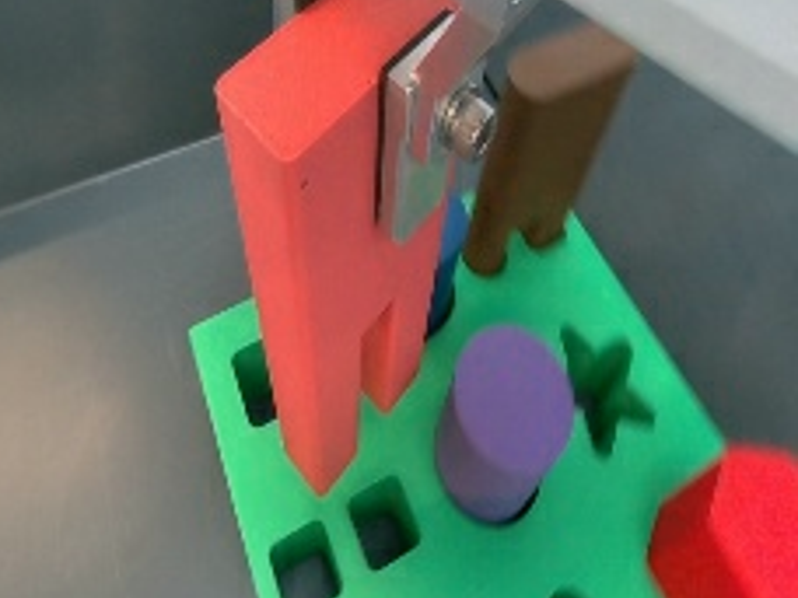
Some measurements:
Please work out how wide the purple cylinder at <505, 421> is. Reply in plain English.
Roughly 1.8 inches.

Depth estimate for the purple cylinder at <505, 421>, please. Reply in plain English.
Looks like 8.7 inches.

